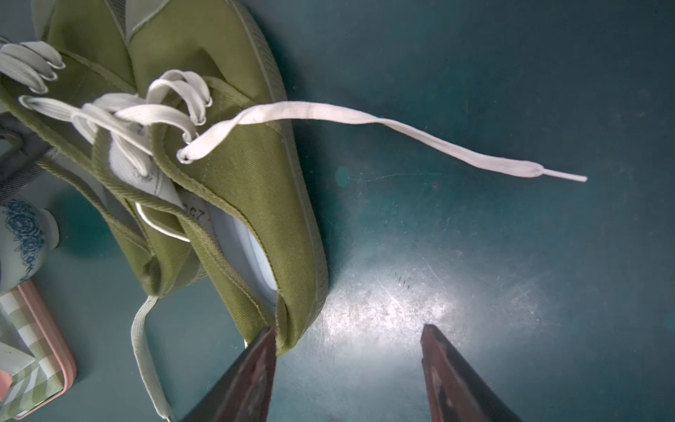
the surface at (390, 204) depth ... 174 millimetres
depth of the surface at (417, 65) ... 158 millimetres
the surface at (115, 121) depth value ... 133 millimetres
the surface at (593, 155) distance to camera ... 136 millimetres
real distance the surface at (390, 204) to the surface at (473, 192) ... 55 millimetres
